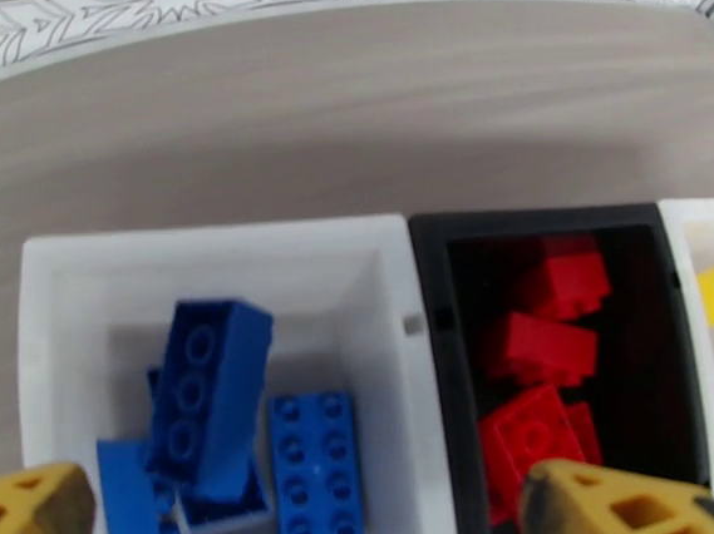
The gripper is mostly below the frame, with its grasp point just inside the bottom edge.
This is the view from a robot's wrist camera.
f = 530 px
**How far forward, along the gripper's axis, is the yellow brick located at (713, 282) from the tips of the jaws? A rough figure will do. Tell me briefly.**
About 13 cm along the axis.

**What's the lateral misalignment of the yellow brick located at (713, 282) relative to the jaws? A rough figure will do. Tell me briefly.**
Roughly 24 cm right.

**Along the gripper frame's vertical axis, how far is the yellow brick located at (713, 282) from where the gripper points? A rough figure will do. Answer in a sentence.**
It's 4 cm down.

